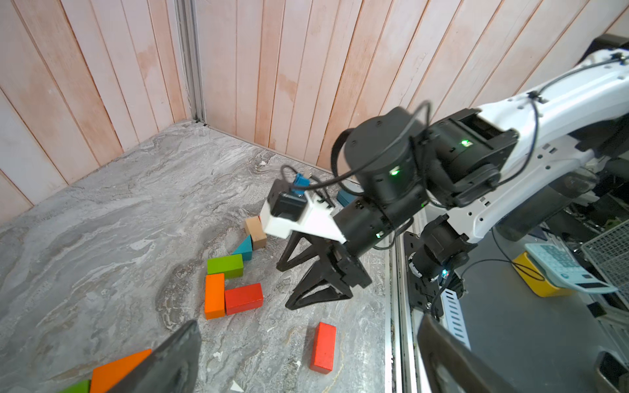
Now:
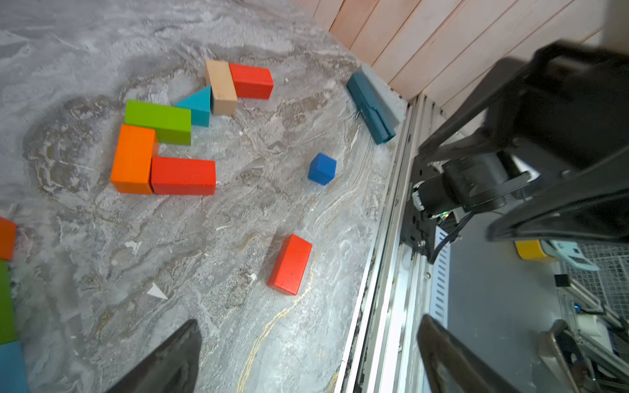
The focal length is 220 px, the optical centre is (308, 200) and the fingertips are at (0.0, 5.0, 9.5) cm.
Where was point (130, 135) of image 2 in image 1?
[211, 281]
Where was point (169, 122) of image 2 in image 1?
[230, 265]
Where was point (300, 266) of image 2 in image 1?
[330, 347]
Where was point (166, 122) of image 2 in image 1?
[229, 266]
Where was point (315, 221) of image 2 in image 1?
[336, 307]
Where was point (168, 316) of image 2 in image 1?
out of view
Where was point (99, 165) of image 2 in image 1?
[193, 304]
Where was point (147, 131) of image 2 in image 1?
[220, 275]
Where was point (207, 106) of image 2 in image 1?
[250, 248]
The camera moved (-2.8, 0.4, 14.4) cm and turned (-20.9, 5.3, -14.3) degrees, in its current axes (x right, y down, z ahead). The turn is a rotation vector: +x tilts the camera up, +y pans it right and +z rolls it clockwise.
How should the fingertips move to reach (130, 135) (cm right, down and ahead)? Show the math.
Same point in image 1: (211, 281)
Lens distortion: small
Without the rotation = (211, 281) rotated by (20.9, -5.3, 14.3) degrees = (183, 171)
Disparity in x = 183 - 130 = 53 px
Pixels from centre = 183 - 308 = -125 px
Depth = (focal length * move right - pixels from centre * move ahead) / disparity = (220 * (-2.8) - (-125) * 14.4) / 53 = (-616 - (-1800)) / 53 = 1184 / 53 = 22.3 cm
Right of the camera ~ -18.1 cm
Down from the camera ~ -6.2 cm
From the fingertips = (right, down, depth) - fingertips = (-18.1, -6.2, 22.3) - (0.0, 5.0, 9.5) = (-18.1, -11.2, 12.8) cm
If I closed now, would that point be between the fingertips? no
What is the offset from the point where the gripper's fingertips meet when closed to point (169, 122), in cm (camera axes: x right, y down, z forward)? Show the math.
Same point in image 1: (230, 265)
Lens distortion: small, but non-square pixels can throw off triangulation
Depth by eye ~ 24.1 cm
Right of the camera ~ -15.3 cm
Down from the camera ~ -8.0 cm
From the fingertips = (right, down, depth) - fingertips = (-15.3, -8.0, 24.1) - (0.0, 5.0, 9.5) = (-15.3, -13.0, 14.6) cm
If I closed now, would that point be between the fingertips? no
